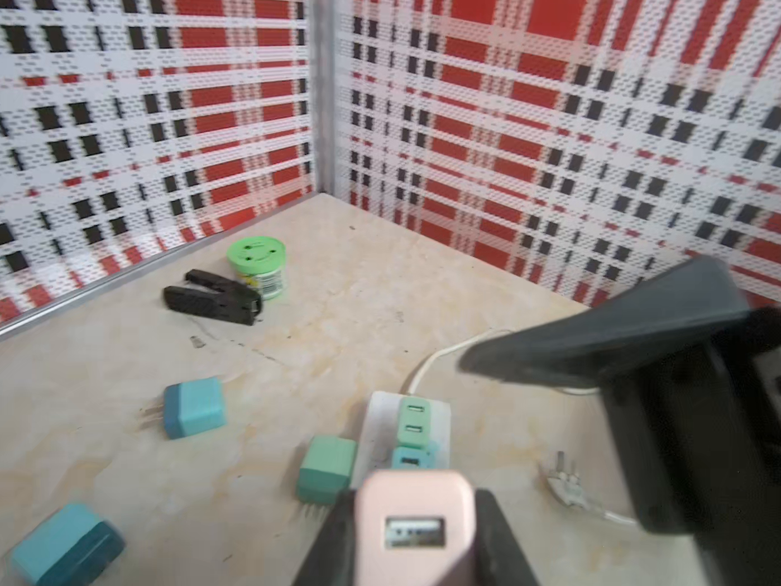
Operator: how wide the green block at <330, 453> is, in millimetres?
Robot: 40mm
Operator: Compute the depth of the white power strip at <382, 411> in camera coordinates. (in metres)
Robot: 0.345m
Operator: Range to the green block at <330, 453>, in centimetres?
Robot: 31.3cm
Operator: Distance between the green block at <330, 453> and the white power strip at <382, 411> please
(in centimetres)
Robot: 5.7cm
